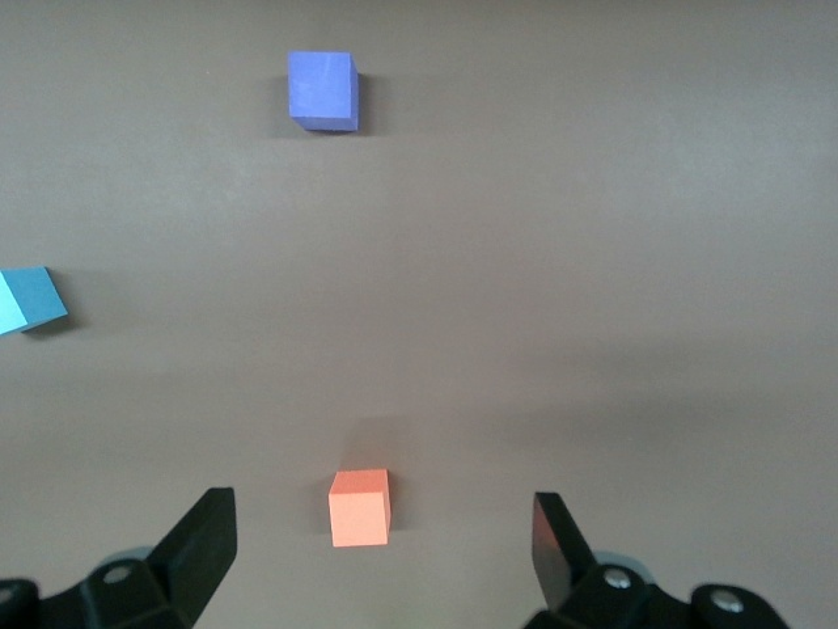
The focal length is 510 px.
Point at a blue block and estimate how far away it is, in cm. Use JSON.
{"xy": [321, 77], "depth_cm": 48.1}
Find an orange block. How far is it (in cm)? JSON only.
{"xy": [359, 494], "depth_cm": 55.7}
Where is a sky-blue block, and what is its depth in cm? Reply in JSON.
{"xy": [30, 302], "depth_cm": 53.1}
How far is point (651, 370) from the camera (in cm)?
59.2
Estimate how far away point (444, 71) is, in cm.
53.9
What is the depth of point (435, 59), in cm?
53.7
